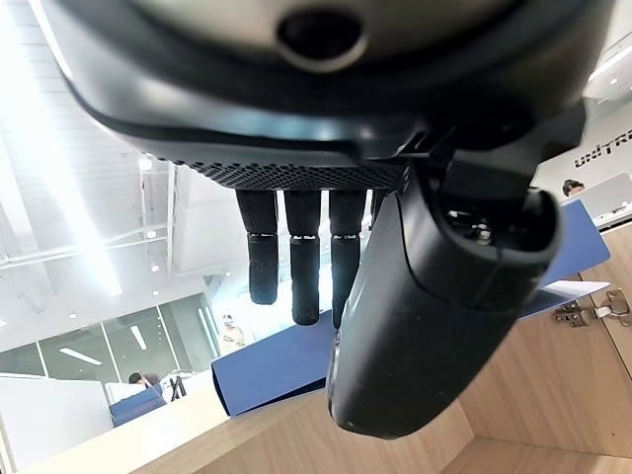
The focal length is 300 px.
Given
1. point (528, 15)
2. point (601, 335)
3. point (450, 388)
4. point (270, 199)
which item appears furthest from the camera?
point (601, 335)

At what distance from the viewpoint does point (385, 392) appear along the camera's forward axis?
0.077 metres

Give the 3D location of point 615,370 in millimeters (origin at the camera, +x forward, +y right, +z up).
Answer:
(394, 384, -164)

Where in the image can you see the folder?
(266,371)

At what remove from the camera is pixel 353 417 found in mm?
88

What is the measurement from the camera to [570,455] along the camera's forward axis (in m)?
0.433

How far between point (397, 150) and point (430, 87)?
0.013 m

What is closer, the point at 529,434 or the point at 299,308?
the point at 299,308

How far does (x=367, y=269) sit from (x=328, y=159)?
2.8cm

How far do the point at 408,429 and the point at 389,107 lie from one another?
83mm

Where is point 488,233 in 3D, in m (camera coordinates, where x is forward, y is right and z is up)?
(0.056, 0.030, 0.003)

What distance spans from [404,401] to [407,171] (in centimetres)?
5.8

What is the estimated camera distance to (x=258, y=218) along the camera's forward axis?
145 millimetres

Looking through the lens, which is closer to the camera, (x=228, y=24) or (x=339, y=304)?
(x=228, y=24)

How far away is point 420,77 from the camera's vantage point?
0.046m

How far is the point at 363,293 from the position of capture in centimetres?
7.5

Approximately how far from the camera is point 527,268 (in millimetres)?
54

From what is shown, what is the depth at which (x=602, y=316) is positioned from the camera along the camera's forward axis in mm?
399
